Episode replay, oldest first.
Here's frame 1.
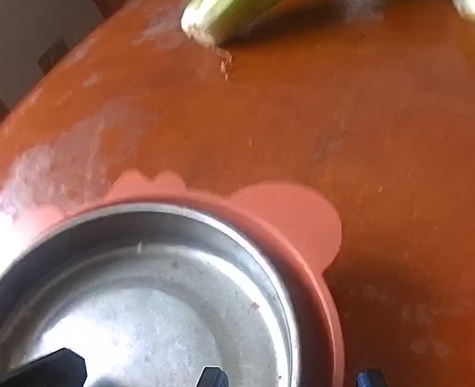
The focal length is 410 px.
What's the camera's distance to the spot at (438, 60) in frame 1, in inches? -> 10.0 in.
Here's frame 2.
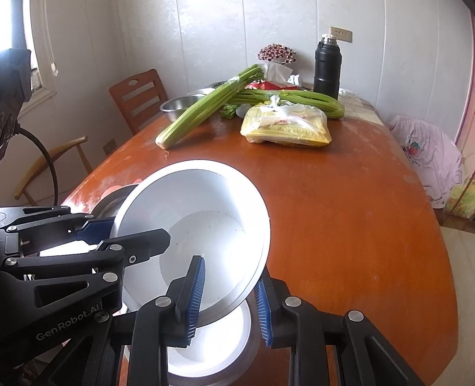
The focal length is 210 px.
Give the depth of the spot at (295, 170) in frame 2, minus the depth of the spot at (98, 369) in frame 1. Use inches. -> 10.5 in.
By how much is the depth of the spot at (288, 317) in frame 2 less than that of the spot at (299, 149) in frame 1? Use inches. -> 6.0 in.
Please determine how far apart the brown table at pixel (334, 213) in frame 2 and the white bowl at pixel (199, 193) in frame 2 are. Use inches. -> 9.9 in.
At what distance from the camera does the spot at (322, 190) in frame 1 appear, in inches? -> 7.8 in.
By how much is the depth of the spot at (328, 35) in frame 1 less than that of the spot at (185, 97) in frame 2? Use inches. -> 13.8 in.
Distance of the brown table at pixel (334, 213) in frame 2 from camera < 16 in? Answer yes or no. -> Yes.
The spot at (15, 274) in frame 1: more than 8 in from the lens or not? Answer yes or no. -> No.
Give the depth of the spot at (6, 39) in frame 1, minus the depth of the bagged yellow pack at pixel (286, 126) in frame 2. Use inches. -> 19.0 in.
